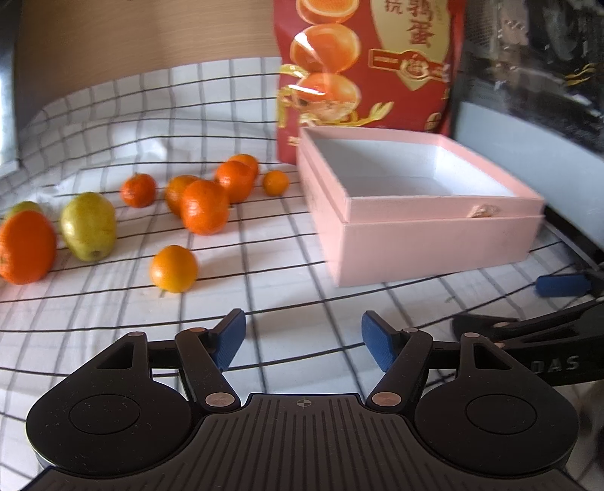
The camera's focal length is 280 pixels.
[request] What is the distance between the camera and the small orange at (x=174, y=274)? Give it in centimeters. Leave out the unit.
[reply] 17.2
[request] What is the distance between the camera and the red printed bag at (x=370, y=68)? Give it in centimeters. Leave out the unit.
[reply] 28.7
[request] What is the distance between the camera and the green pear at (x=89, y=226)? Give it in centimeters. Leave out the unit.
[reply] 18.6
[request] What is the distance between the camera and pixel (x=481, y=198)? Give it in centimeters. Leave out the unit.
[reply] 17.2
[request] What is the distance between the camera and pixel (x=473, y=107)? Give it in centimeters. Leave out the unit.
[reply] 31.9
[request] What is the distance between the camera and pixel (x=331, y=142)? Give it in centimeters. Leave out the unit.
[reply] 32.0
